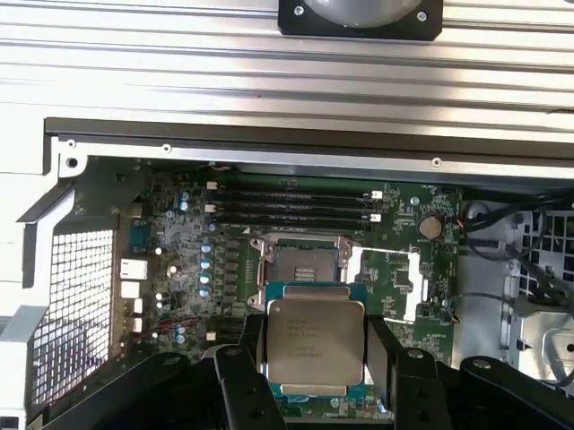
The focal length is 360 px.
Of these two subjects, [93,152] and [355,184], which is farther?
[355,184]

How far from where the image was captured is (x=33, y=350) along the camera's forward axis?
0.631ft

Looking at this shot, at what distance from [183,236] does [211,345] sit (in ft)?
0.34

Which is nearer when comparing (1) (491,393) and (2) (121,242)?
(1) (491,393)

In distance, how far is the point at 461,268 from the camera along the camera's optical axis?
1.135 feet

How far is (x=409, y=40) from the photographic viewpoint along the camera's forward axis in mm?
350

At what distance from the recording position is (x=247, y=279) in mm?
332

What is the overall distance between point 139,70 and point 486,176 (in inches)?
13.08

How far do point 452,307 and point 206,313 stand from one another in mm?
231

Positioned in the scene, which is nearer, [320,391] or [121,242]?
[320,391]

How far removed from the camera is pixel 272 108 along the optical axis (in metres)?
0.35

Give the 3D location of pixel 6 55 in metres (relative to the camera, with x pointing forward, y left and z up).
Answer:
(0.357, 0.286, 0.167)

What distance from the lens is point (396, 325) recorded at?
333 mm

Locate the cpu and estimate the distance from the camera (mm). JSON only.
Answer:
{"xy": [314, 350], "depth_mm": 157}

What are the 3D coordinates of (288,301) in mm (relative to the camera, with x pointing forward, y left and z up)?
(157, 0, -36)

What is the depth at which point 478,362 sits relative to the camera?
0.353 ft

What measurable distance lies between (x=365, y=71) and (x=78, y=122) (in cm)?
27.0

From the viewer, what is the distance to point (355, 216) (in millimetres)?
327
